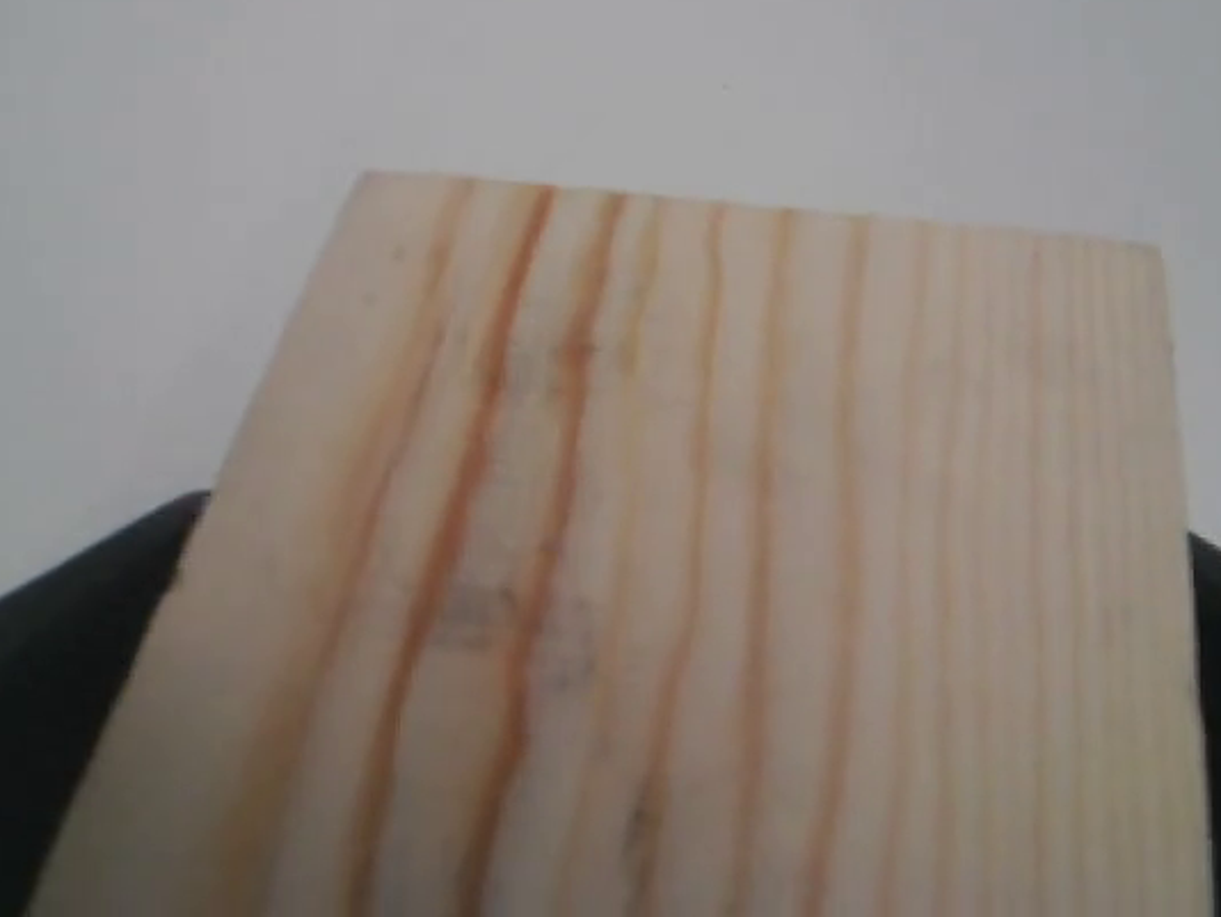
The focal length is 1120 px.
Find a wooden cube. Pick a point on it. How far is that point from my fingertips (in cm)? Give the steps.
Where the fingertips would meet: at (662, 638), depth ≈ 12.0 cm
Wooden cube: at (673, 575), depth ≈ 8.8 cm
Ahead = object depth - fingertip depth = 8.8 - 12.0 = -3.2 cm
Right of the fingertips ≈ 0.0 cm
Down from the fingertips ≈ -1.4 cm
Total distance = √(ahead² + right² + down²) = √((-3.2)² + 0.0² + (-1.4)²) = 3.5 cm
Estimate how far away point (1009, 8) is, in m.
0.239
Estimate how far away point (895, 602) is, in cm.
8.6
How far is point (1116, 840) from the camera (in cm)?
7.6
